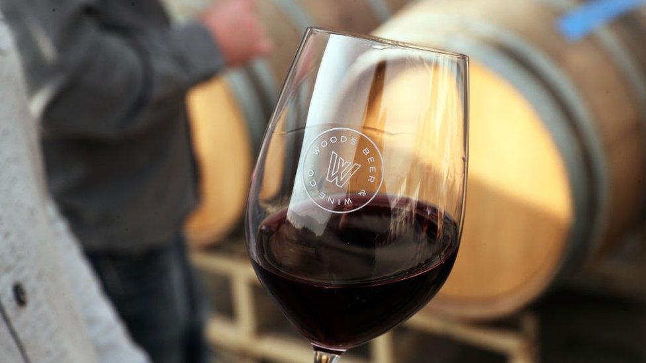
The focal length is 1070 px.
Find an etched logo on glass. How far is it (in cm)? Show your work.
Position in the image: (342, 170)
Opposite edges: (335, 212), (348, 128)
Size in the image = √((348 - 335)² + (212 - 128)²) = 85 px
Actual size ≈ 3.4 cm
Distance from the camera = focal length × actual size / size in the image = 1070 × 3.4 / 85 = 42.8 cm
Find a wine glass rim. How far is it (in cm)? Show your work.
Position in the image: (387, 42)
Opposite edges: (308, 26), (468, 57)
Size in the image = √((468 - 308)² + (57 - 26)²) = 163 px
Actual size ≈ 6.4 cm
Distance from the camera = focal length × actual size / size in the image = 1070 × 6.4 / 163 = 42.0 cm
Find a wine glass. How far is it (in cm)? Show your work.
Position in the image: (359, 186)
Opposite edges: (324, 361), (388, 41)
Size in the image = √((388 - 324)² + (361 - 41)²) = 326 px
Actual size ≈ 13.1 cm
Distance from the camera = focal length × actual size / size in the image = 1070 × 13.1 / 326 = 43.0 cm
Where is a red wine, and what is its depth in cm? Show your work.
Position in the image: (355, 266)
Opposite edges: (261, 280), (456, 250)
Size in the image = √((456 - 261)² + (280 - 250)²) = 197 px
Actual size ≈ 8.0 cm
Distance from the camera = focal length × actual size / size in the image = 1070 × 8.0 / 197 = 43.5 cm
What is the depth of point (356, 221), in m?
0.42
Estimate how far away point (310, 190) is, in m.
0.43
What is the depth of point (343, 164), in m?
0.42
